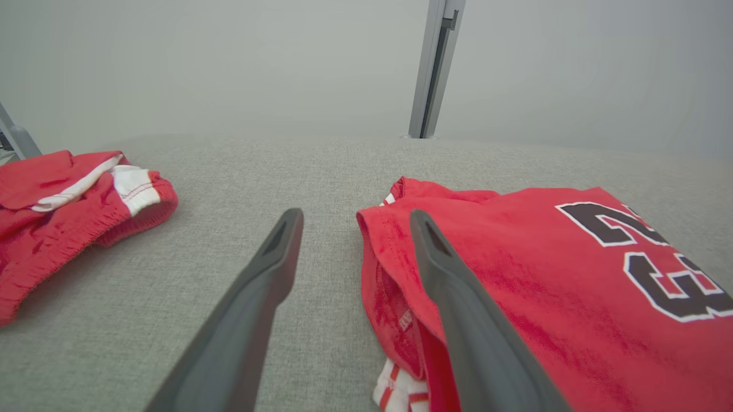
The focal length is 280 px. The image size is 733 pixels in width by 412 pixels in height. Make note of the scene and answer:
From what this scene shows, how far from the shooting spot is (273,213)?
238mm

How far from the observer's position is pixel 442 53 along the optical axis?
58.5 cm

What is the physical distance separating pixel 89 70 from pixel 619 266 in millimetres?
911

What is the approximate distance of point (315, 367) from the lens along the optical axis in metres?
0.147

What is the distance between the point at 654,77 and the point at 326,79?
72.2 centimetres

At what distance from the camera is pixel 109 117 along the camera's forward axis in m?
0.646

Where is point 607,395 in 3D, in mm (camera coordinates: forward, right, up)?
(113, 104, -86)

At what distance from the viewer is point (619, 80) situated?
0.593m

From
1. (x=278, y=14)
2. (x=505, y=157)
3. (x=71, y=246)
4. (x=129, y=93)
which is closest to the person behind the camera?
(x=71, y=246)

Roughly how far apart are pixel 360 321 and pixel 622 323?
0.438ft

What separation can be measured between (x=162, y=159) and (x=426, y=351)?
1.130 ft

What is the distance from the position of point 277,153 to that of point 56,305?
0.226 meters

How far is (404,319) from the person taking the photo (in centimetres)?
14.7

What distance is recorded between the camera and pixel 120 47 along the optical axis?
551 millimetres

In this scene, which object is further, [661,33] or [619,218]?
[661,33]

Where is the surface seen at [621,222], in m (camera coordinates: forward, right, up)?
(0.184, 0.173, -0.018)

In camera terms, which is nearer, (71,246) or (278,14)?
(71,246)

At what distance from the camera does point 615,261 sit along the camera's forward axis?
15.7cm

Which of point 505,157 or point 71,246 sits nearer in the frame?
point 71,246

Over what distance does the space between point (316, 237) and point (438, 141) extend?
0.233 m

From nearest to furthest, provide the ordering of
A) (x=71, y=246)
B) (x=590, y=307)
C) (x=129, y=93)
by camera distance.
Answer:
(x=590, y=307) < (x=71, y=246) < (x=129, y=93)

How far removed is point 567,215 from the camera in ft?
0.621

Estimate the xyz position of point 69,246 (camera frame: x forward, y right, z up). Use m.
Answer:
(0.171, -0.190, -0.033)
